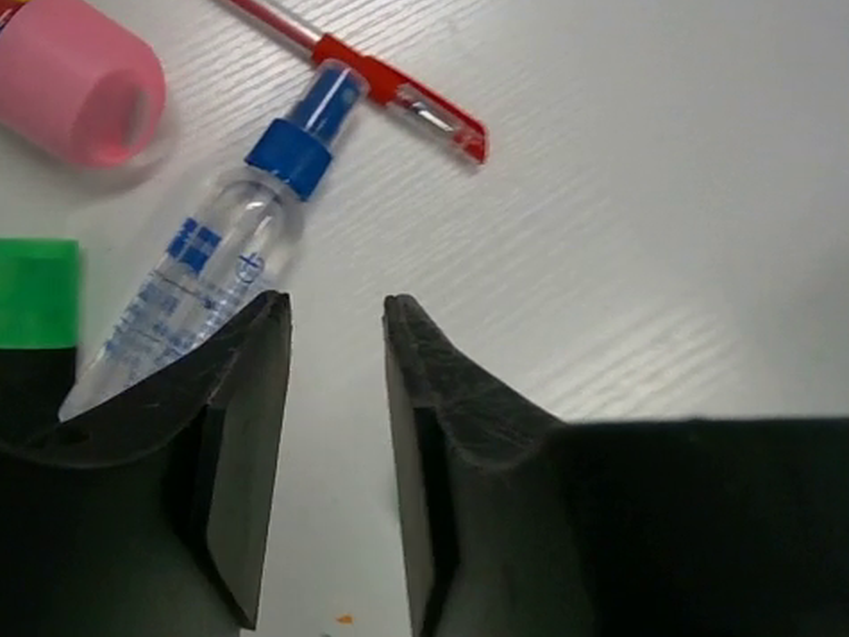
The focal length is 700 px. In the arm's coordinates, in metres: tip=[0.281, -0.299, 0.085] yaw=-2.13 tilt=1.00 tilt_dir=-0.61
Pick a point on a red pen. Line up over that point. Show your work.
Red pen: pixel (399, 93)
Where the gripper would land: (322, 307)
Gap right in the image ~ 0.024 m
Gap up in the image ~ 0.067 m
Image right, in the arm's axes = (cos(yaw), sin(yaw)) = (cos(-2.13), sin(-2.13)) = (-0.531, -0.848)
Image up, in the arm's axes = (-sin(yaw), cos(yaw)) = (0.848, -0.531)
Move = gap right * image right + gap up * image up = 0.024 * (-0.531, -0.848) + 0.067 * (0.848, -0.531) = (0.044, -0.056) m
New position = tip + move = (0.281, -0.299) + (0.044, -0.056) = (0.325, -0.355) m
Distance to move = sqrt(0.044**2 + (-0.056)**2) = 0.071 m
Lined up before the move (within 0.02 m)? 0.071 >= 0.02, so no
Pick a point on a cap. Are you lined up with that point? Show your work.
Cap: pixel (70, 77)
Where the gripper would land: (322, 307)
Gap right in the image ~ -0.067 m
Gap up in the image ~ 0.060 m
Image right, in the arm's axes = (cos(yaw), sin(yaw)) = (cos(-2.13), sin(-2.13)) = (-0.531, -0.848)
Image up, in the arm's axes = (-sin(yaw), cos(yaw)) = (0.848, -0.531)
Move = gap right * image right + gap up * image up = -0.067 * (-0.531, -0.848) + 0.060 * (0.848, -0.531) = (0.086, 0.025) m
New position = tip + move = (0.281, -0.299) + (0.086, 0.025) = (0.367, -0.274) m
Distance to move = sqrt(0.086**2 + 0.025**2) = 0.090 m
Lined up (within 0.02 m)? 0.090 >= 0.02, so no
